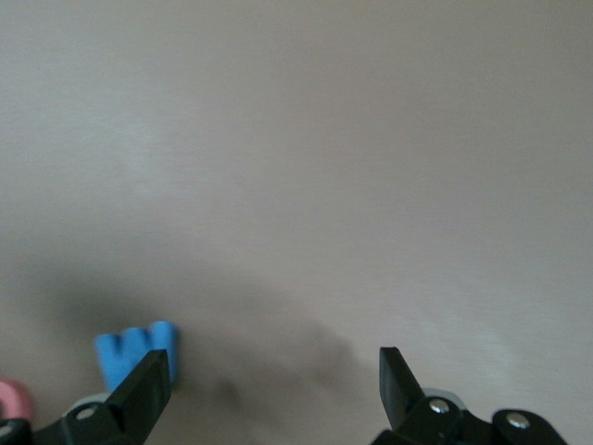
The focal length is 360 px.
The point at x=157, y=119 is how far from the point at x=121, y=294?
(a) 0.06 m
(b) 0.11 m
(c) 0.19 m
(d) 0.04 m
-> (b)
How far does the camera sit from the point at x=121, y=294?
(a) 0.20 m
(b) 0.12 m
-> (a)
Which object, the point at x=261, y=410 or the point at x=89, y=32, has more distance to the camera?
(a) the point at x=89, y=32
(b) the point at x=261, y=410
-> (a)
Could you estimate how far the point at x=437, y=149 is from the camera?
(a) 0.21 m
(b) 0.39 m
-> (a)
